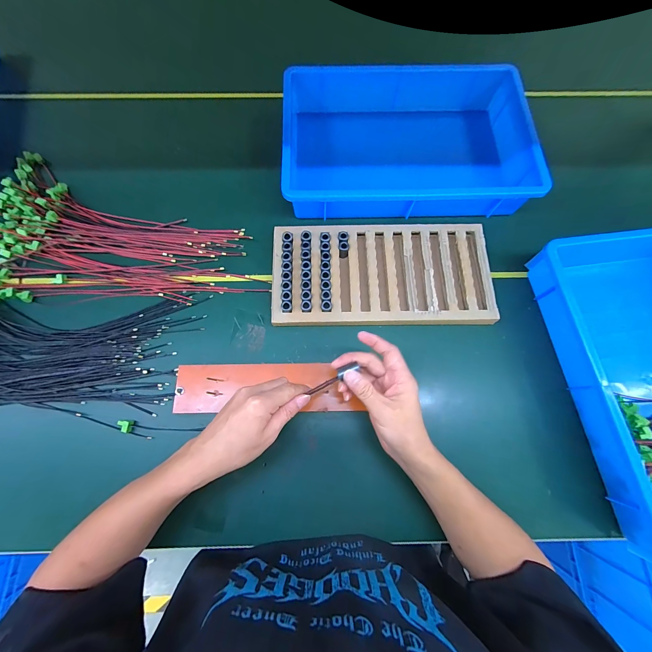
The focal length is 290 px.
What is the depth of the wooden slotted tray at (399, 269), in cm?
48.3
